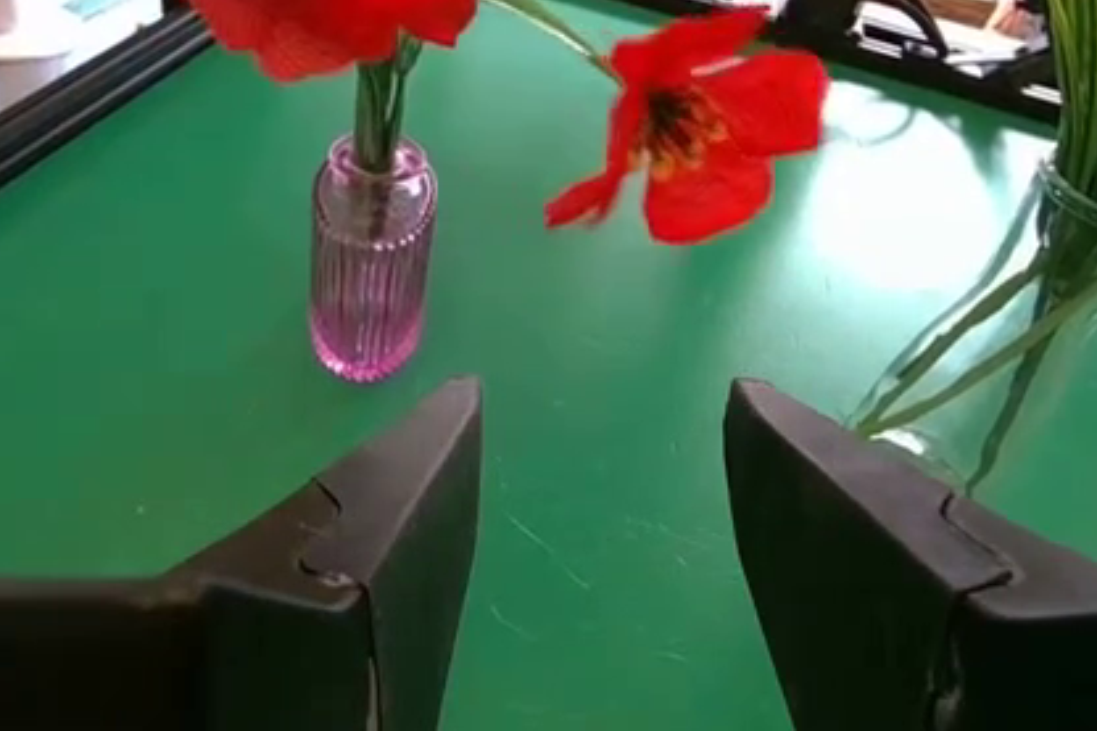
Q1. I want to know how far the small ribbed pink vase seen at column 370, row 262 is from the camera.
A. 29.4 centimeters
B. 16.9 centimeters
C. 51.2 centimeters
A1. A

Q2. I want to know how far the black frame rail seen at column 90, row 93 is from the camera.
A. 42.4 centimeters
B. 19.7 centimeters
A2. A

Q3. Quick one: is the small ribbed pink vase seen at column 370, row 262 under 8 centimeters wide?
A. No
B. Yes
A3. B

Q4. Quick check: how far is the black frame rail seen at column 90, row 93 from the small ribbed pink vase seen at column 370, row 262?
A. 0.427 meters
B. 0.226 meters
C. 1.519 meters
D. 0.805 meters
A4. B

